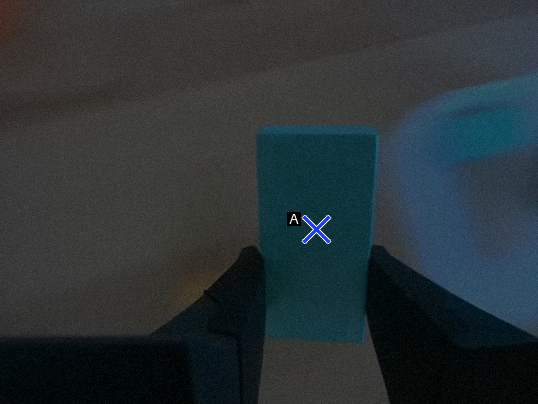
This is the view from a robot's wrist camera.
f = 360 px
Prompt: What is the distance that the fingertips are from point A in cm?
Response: 2.0 cm

